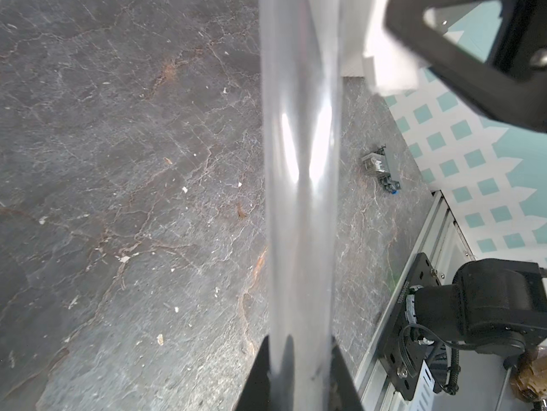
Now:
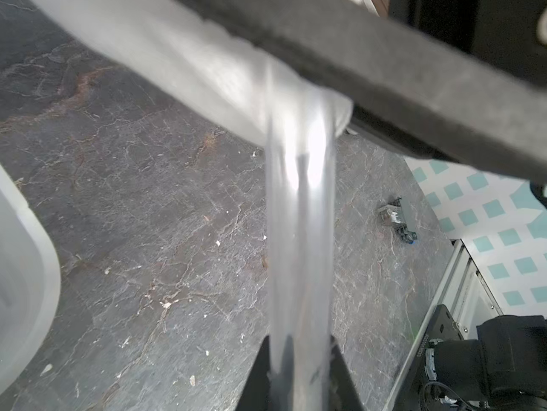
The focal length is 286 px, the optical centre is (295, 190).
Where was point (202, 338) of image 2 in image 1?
[170, 293]
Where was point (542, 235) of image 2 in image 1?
[519, 184]
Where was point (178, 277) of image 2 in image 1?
[137, 227]
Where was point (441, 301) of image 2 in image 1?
[420, 250]
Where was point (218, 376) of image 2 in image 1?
[190, 333]
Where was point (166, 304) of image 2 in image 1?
[123, 258]
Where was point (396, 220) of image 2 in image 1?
[380, 168]
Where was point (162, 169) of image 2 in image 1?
[109, 100]
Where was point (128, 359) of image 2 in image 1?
[79, 320]
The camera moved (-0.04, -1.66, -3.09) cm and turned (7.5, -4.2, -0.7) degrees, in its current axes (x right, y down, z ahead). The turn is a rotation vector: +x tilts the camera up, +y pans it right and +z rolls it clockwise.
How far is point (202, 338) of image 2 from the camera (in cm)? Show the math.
Same point in image 1: (170, 293)
Lens distortion: small, but non-square pixels can throw off triangulation
Estimated depth ≈ 22.5 cm
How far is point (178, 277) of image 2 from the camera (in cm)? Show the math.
Same point in image 1: (137, 227)
Lens distortion: small, but non-square pixels can throw off triangulation
Estimated depth ≈ 23.1 cm
